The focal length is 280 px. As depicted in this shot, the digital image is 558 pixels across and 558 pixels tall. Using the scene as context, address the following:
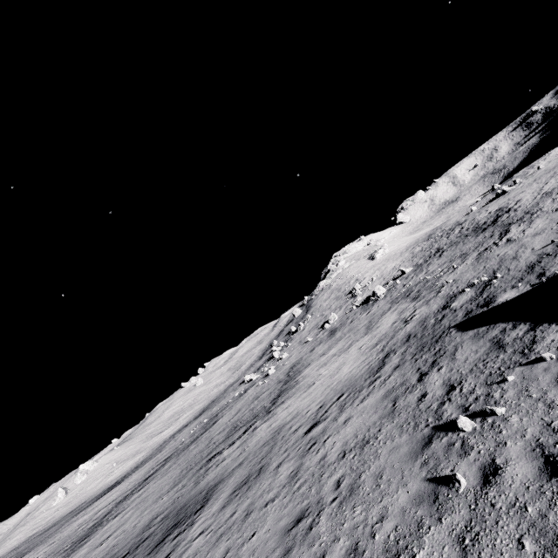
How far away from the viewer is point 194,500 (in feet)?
46.8

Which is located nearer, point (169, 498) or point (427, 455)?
point (427, 455)

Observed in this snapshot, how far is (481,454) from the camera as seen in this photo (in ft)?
19.2

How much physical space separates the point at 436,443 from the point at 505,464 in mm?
1814

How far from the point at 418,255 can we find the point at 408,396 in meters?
44.4

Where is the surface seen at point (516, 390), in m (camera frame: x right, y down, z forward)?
(5.86, 2.74, 6.88)

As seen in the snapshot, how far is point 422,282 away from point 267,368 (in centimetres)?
3062

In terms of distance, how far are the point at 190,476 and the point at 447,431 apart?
1836 centimetres

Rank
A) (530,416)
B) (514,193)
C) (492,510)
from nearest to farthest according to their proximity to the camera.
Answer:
(492,510) < (530,416) < (514,193)

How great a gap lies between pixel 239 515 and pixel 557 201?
28609mm

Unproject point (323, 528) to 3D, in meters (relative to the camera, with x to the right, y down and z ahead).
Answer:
(1.10, 6.10, 6.81)

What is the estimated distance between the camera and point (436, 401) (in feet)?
28.4

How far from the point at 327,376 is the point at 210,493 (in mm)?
10008

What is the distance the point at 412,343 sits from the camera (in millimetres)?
15352

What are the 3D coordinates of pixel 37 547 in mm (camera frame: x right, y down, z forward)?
(-26529, 29600, 30703)

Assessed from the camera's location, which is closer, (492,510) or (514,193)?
(492,510)

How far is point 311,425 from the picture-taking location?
13.4 meters

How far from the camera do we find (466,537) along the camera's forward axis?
4586 mm

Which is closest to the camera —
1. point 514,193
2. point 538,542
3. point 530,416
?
point 538,542

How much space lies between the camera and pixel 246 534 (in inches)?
341

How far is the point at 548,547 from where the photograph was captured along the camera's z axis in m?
3.82

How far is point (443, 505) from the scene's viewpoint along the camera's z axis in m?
5.36

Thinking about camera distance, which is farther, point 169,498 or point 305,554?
point 169,498
